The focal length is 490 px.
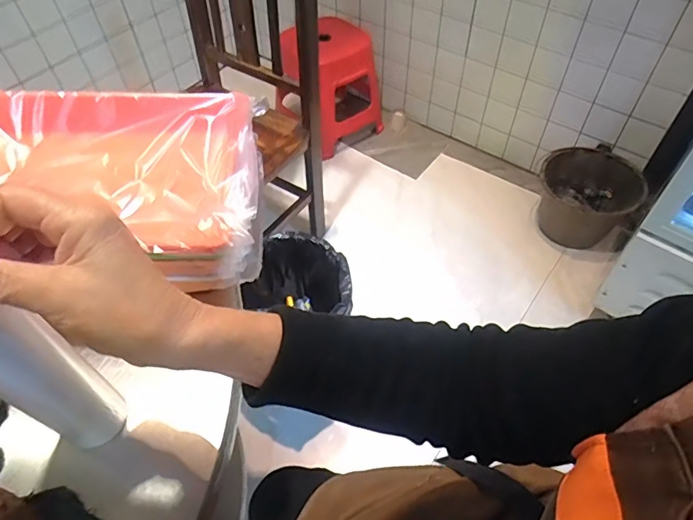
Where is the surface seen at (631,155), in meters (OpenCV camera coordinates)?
(0.825, -0.302, 1.427)

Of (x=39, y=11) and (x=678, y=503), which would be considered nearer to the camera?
(x=678, y=503)

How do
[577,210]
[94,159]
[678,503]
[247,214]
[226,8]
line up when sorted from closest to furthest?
[678,503], [247,214], [94,159], [226,8], [577,210]

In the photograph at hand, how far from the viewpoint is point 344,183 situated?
1651mm

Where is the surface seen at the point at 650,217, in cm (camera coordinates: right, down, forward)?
(83.8, -11.8, 135.5)

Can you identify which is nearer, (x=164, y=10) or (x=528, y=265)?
(x=528, y=265)

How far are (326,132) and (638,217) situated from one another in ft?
3.415

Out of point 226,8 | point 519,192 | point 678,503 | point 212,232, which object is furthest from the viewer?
point 519,192

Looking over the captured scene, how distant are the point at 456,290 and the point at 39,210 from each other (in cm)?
130.1

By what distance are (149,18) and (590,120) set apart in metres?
1.466

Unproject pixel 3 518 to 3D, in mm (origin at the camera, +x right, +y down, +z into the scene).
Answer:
(-249, 188, 359)

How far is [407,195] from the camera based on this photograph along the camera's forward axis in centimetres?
160.7

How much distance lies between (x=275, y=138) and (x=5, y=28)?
0.883 m

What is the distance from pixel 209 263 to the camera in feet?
1.416

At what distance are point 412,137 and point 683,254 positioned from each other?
102.0cm

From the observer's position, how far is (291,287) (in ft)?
3.915

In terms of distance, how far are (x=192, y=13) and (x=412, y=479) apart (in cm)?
109.1

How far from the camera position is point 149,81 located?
1.810 metres

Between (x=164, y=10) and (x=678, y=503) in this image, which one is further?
(x=164, y=10)

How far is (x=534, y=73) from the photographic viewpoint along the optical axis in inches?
55.95

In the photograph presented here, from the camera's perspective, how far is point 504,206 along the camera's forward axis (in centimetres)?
152.4

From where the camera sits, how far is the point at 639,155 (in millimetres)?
1416

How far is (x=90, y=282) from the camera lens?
0.804 ft
